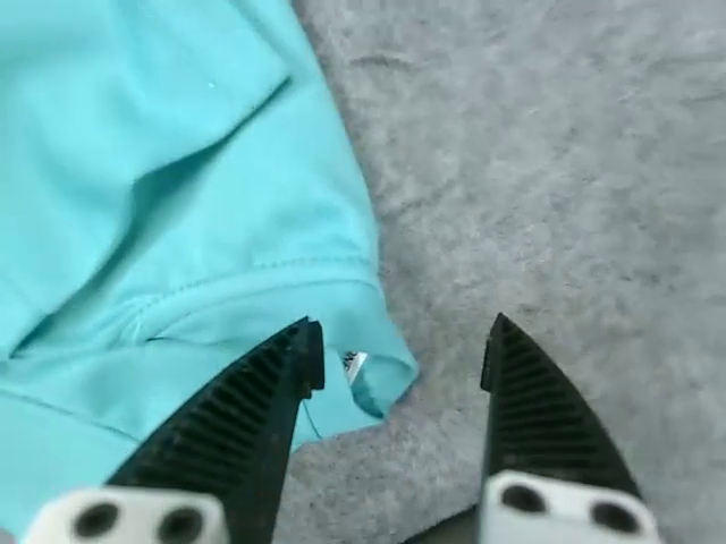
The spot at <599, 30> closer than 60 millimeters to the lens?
Nope.
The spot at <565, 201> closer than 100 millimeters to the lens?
Nope.
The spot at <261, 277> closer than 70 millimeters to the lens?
Nope.
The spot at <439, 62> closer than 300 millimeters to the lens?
Yep.
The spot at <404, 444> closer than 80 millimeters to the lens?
Nope.
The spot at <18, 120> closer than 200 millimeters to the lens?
Yep.
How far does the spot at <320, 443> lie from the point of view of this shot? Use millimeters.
200 millimeters.
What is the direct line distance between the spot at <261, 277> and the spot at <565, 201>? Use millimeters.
98 millimeters.
